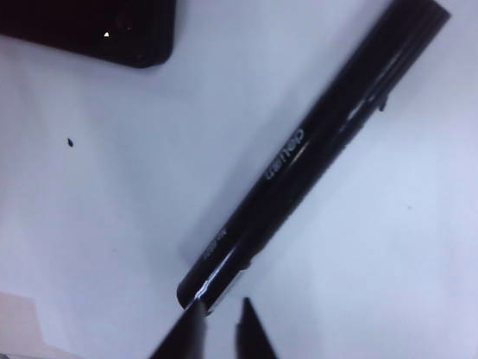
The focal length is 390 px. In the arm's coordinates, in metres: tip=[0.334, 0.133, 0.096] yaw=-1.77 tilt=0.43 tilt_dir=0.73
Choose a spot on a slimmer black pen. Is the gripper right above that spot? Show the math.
Slimmer black pen: at (412, 20)
Spot straight below the gripper: (282, 223)
Offset right in the image ~ 0.033 m
Offset up in the image ~ 0.067 m
Image right, in the arm's axes = (cos(yaw), sin(yaw)) = (cos(-1.77), sin(-1.77)) = (-0.198, -0.980)
Image up, in the arm's axes = (-sin(yaw), cos(yaw)) = (0.980, -0.198)
Move = offset right * image right + offset up * image up = 0.033 * (-0.198, -0.980) + 0.067 * (0.980, -0.198) = (0.059, -0.046) m
New position = tip + move = (0.334, 0.133) + (0.059, -0.046) = (0.393, 0.087) m
Length of the move = sqrt(0.059**2 + (-0.046)**2) = 0.075 m
Lined up (within 0.02 m)? 0.075 >= 0.02, so no
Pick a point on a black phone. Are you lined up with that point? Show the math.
Black phone: at (99, 1)
Spot straight below the gripper: (282, 223)
Offset right in the image ~ -0.067 m
Offset up in the image ~ 0.072 m
Image right, in the arm's axes = (cos(yaw), sin(yaw)) = (cos(-1.77), sin(-1.77)) = (-0.198, -0.980)
Image up, in the arm's axes = (-sin(yaw), cos(yaw)) = (0.980, -0.198)
Move = offset right * image right + offset up * image up = -0.067 * (-0.198, -0.980) + 0.072 * (0.980, -0.198) = (0.084, 0.051) m
New position = tip + move = (0.334, 0.133) + (0.084, 0.051) = (0.418, 0.184) m
Length of the move = sqrt(0.084**2 + 0.051**2) = 0.098 m
Lined up (within 0.02 m)? 0.098 >= 0.02, so no
